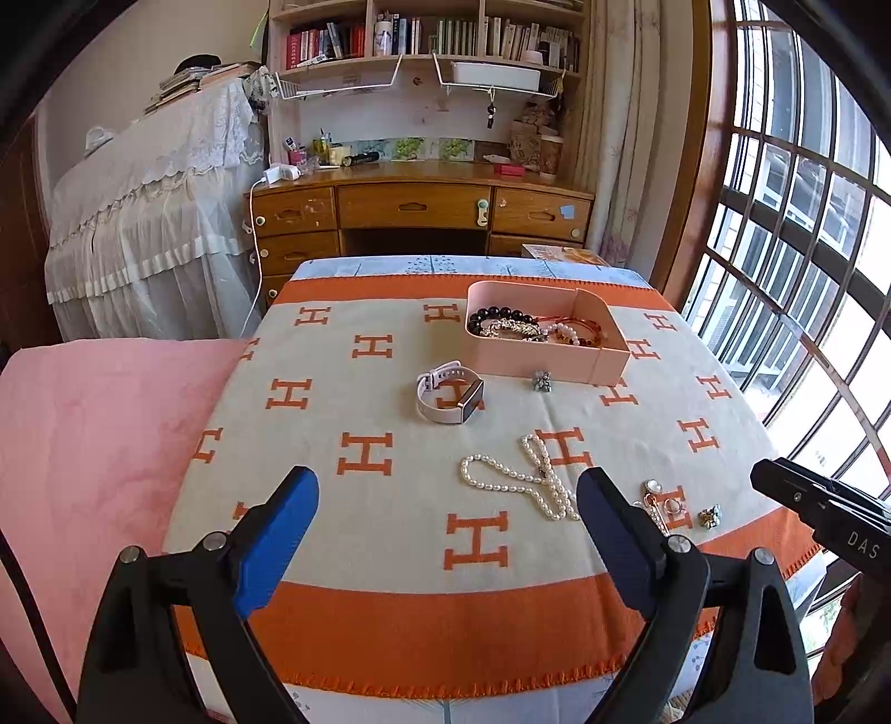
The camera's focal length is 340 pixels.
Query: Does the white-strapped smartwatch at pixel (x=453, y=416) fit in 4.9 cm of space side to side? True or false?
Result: false
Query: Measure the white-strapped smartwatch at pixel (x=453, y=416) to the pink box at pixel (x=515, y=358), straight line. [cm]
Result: Roughly 9.4 cm.
